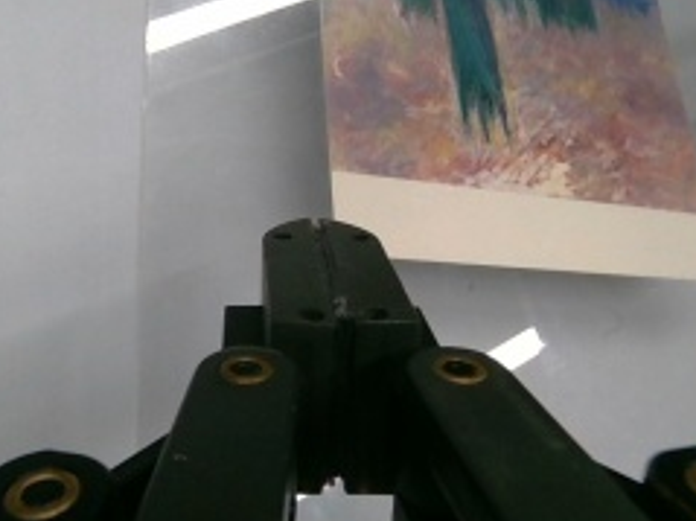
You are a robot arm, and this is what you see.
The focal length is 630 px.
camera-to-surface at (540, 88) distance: 20.9cm
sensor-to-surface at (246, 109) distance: 19.9cm
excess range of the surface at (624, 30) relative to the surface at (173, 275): 7.7cm
